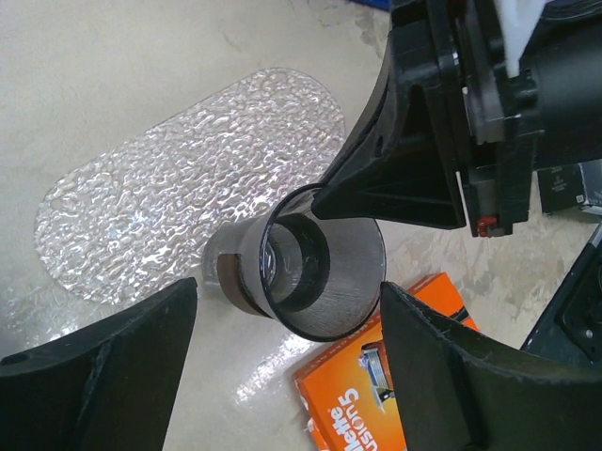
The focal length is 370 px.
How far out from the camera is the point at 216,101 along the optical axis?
33.5cm

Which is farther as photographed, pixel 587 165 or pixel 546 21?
pixel 587 165

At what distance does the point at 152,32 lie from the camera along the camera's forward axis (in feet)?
1.08

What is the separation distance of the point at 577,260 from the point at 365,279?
38.7 centimetres

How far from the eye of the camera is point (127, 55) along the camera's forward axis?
31.6 centimetres

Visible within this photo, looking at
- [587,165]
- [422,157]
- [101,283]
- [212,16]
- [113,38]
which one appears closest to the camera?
[422,157]

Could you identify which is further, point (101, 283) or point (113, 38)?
point (113, 38)

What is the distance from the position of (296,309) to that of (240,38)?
278 mm

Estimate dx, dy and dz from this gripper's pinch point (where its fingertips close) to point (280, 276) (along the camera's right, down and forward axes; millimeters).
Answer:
(-10, 8, 100)

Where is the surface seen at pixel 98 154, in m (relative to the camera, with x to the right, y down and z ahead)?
(-0.167, -0.059, 0.291)

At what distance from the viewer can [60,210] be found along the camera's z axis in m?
0.27

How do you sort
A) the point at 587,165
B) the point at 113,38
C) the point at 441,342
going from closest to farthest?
1. the point at 441,342
2. the point at 113,38
3. the point at 587,165

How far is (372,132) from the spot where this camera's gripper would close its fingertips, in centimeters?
7.4

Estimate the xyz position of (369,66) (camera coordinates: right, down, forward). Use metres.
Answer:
(0.069, -0.181, 0.407)

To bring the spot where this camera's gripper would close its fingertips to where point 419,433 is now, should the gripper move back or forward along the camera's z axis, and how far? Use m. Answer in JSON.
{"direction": "back", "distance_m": 0.051}

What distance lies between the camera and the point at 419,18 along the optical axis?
117mm

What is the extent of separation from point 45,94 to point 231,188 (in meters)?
0.16

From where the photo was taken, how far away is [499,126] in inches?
3.65

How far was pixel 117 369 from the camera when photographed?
84 mm

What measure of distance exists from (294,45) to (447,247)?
0.873ft

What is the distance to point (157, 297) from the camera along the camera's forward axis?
4.65 inches

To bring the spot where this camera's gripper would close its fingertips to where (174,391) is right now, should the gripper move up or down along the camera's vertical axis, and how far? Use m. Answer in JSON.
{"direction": "down", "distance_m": 0.030}

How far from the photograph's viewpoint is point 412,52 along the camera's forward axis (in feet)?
0.34

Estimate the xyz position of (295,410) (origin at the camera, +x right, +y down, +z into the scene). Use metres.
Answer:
(-0.009, 0.150, 0.301)

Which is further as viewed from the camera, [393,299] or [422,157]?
[422,157]

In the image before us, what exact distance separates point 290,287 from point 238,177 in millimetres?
126

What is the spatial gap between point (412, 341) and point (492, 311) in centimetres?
34.1
